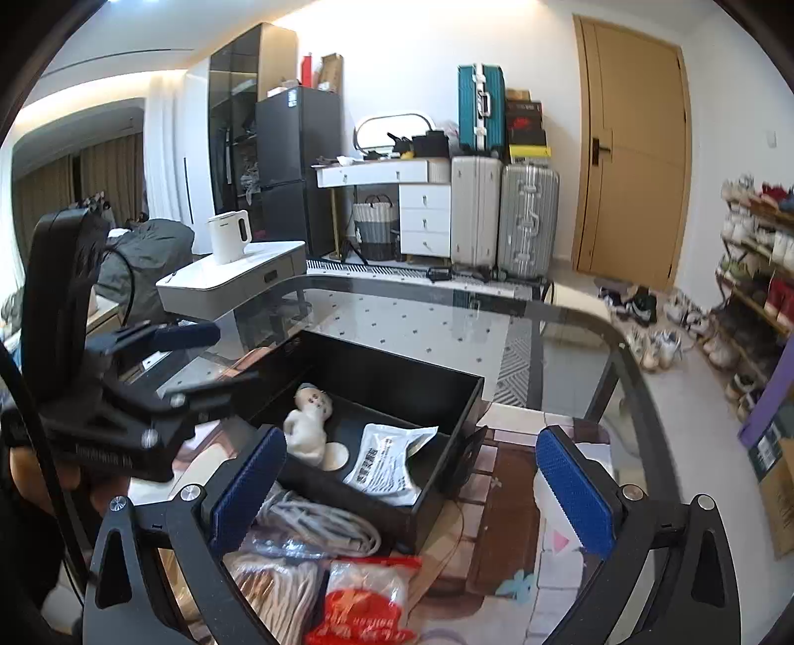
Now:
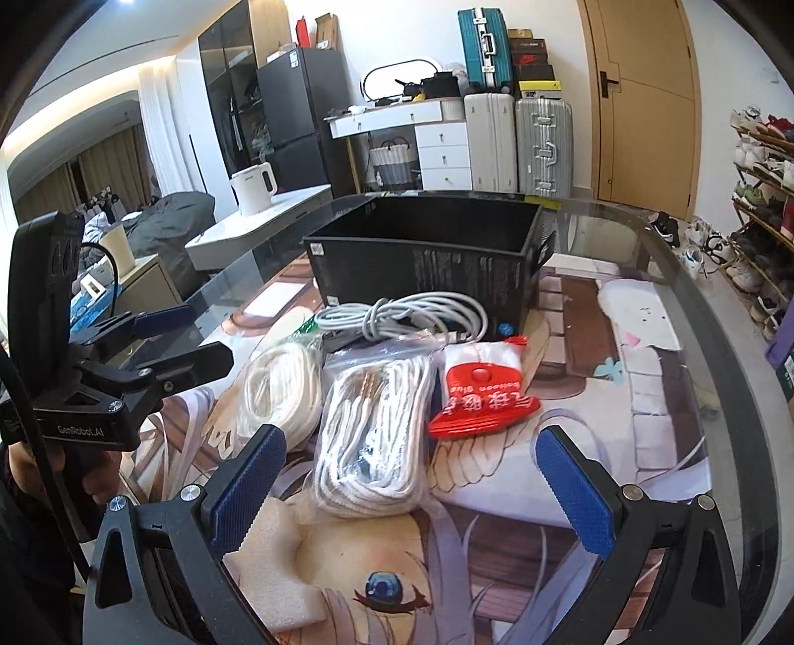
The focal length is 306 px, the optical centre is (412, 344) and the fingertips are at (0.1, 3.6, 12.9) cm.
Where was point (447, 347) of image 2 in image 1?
[334, 563]
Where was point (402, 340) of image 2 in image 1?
[294, 539]
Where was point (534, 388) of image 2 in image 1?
[425, 605]
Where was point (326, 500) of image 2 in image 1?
out of view
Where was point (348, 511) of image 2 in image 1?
out of view
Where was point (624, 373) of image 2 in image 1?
[532, 589]
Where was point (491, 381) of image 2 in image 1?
[367, 613]
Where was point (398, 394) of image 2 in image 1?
[280, 604]
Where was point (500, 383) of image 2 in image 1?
[375, 618]
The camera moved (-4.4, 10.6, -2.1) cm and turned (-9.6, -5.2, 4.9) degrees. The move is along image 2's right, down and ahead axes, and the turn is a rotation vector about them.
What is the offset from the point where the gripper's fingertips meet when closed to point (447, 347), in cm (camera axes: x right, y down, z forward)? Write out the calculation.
Same point in image 1: (334, 563)
Lens distortion: too large to triangulate
Depth ≈ 18.7 cm
Right of the camera = (x − centre x) × depth / focal length = (447 − 412) × 18.7 / 306 = 2.1 cm
Down from the camera = (y − centre y) × depth / focal length = (347 − 344) × 18.7 / 306 = 0.2 cm
Offset = (right, down, depth) − fingertips = (2.1, 0.2, 18.7) − (0.1, 3.6, 12.9) = (2.0, -3.4, 5.8) cm
Would closing now pinch that exact spot? no
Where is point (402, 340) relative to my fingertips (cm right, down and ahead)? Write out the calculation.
Same point in image 1: (294, 539)
Lens distortion: too large to triangulate
Depth ≈ 20.8 cm
Right of the camera = (x − centre x) × depth / focal length = (402 − 412) × 20.8 / 306 = -0.7 cm
Down from the camera = (y − centre y) × depth / focal length = (340 − 344) × 20.8 / 306 = -0.3 cm
Offset = (right, down, depth) − fingertips = (-0.7, -0.3, 20.8) − (0.1, 3.6, 12.9) = (-0.8, -3.9, 7.9) cm
Would closing now pinch that exact spot? no
